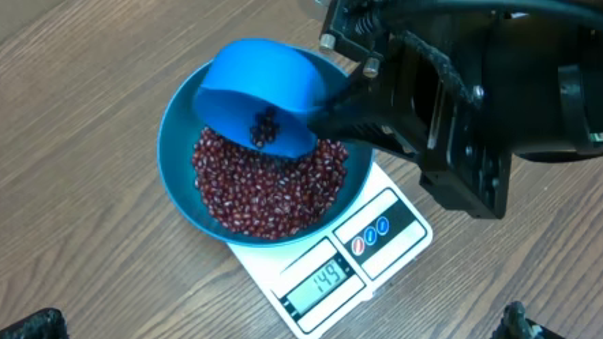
Question: Do you think pixel (8,187) or pixel (263,57) is closer to the camera? Return JSON.
Answer: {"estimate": "pixel (263,57)"}

Question: From this vantage point, how far off is pixel (186,275), in cm? Return JSON.
Answer: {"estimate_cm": 40.8}

Question: For this image, determine the depth of pixel (36,147). I need it in cm. Return JSON.
Answer: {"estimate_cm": 45.8}

Question: Estimate how far from the lens pixel (242,315) is. I need it in cm. Return JSON.
Answer: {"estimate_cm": 39.4}

Question: Estimate the true distance between pixel (186,275) and pixel (8,187). I need it in cm. Return JSON.
Answer: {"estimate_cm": 21.4}

